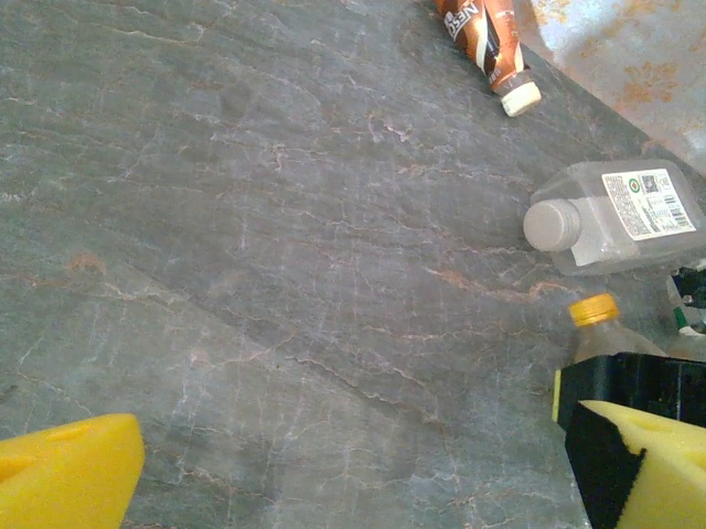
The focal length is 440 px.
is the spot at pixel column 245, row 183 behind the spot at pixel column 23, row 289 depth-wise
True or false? true
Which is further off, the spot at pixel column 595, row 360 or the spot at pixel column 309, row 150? spot at pixel column 309, row 150
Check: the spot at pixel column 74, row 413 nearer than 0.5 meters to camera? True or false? true
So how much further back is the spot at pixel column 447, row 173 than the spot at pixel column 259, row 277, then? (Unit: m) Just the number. 0.087
